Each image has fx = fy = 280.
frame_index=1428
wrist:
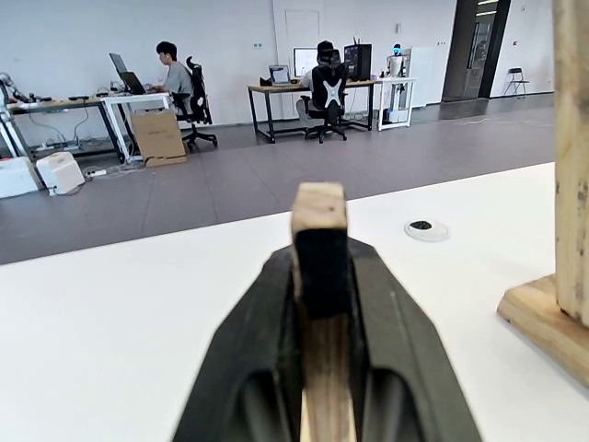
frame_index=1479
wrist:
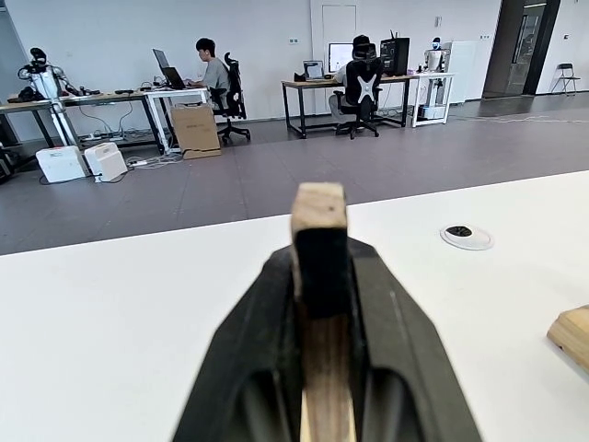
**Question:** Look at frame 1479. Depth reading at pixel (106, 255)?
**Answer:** About 14.2 inches

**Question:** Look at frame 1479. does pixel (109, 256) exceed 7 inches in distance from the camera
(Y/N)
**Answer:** Y

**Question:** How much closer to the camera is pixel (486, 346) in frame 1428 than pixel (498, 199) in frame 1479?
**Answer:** 8.6 inches

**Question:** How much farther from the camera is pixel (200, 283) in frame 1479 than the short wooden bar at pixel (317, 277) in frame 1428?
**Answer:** 9.3 inches

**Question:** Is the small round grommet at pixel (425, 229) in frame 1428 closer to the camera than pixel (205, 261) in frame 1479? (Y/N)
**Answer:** N

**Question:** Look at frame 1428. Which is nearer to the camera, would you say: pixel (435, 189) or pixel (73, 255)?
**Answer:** Pixel (73, 255)

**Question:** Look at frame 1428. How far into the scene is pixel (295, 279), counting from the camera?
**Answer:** About 2.8 inches

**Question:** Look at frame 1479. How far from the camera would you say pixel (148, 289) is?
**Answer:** About 11.8 inches

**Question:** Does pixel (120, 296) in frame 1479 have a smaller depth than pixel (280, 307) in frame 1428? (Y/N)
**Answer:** N

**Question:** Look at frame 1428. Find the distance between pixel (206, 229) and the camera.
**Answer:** About 16.7 inches

